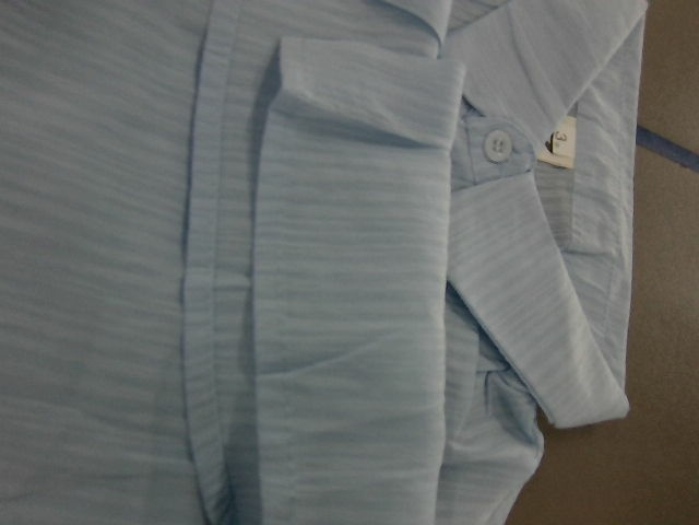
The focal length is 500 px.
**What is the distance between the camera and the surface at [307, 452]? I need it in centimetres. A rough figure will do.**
15

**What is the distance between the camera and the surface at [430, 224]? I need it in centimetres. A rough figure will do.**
18

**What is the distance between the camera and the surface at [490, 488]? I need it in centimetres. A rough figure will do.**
18

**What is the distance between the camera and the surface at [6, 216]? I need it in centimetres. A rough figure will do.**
13

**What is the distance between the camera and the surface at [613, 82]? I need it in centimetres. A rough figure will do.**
24

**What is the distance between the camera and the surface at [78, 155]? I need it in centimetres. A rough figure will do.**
13

